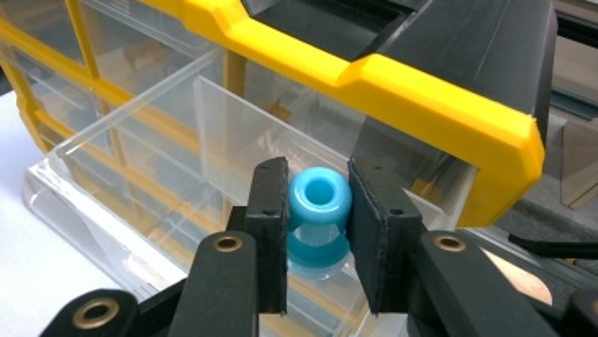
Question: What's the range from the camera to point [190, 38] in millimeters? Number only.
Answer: 163

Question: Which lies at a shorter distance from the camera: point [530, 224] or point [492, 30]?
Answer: point [492, 30]

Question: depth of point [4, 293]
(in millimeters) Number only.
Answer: 344

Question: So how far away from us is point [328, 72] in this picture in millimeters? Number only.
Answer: 140

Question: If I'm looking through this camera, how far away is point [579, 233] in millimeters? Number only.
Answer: 1378

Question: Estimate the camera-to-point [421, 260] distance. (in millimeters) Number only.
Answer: 70

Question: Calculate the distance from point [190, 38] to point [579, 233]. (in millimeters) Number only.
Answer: 1675

